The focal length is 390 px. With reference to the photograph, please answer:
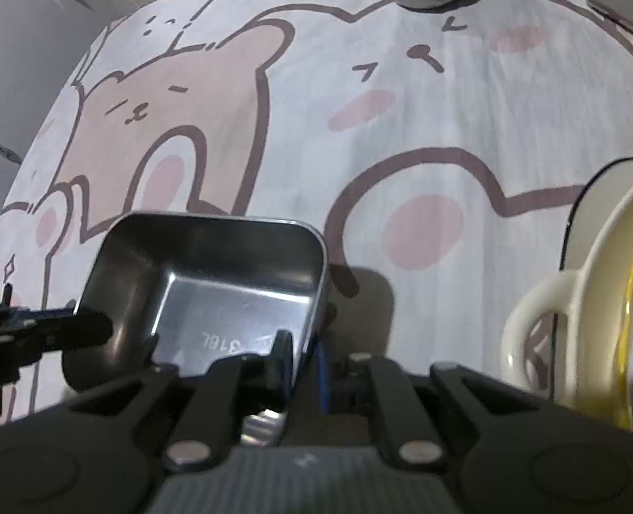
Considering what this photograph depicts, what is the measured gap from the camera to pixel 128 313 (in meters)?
0.205

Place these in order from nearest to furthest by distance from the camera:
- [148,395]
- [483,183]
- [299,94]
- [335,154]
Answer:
[148,395] → [483,183] → [335,154] → [299,94]

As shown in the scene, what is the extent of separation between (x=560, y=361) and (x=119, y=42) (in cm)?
67.3

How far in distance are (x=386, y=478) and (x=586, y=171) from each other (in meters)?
0.217

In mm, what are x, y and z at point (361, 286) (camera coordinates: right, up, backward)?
(24, -16, -212)

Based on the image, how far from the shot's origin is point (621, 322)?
0.104 metres

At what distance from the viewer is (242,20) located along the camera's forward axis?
1.232ft

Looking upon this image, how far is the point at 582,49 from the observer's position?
0.703 feet

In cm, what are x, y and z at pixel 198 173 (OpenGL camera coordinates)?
(-9.3, 6.6, -29.5)

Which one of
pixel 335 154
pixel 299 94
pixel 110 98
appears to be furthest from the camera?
pixel 110 98

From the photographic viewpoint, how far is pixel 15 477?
39mm

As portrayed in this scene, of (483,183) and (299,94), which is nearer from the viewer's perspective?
(483,183)

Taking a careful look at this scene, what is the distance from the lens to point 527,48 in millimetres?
231

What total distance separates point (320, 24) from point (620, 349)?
0.346 metres

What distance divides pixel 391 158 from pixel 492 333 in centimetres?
12.2

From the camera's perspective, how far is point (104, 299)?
194 millimetres

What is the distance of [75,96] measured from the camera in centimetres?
47.8

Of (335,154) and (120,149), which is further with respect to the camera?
(120,149)

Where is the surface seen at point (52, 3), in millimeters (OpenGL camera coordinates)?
(-701, 678, -699)

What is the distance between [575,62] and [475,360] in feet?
0.737

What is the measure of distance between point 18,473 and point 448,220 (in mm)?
213

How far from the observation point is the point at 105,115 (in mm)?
405

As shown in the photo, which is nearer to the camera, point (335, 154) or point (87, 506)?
point (87, 506)
